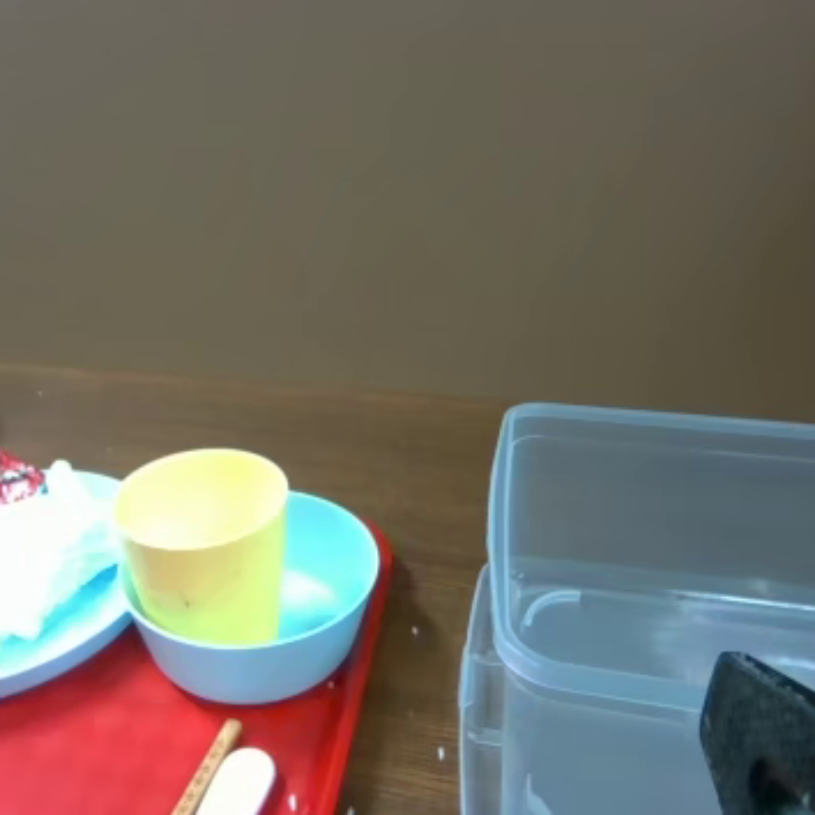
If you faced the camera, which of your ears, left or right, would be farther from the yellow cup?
left
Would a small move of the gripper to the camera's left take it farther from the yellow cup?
no
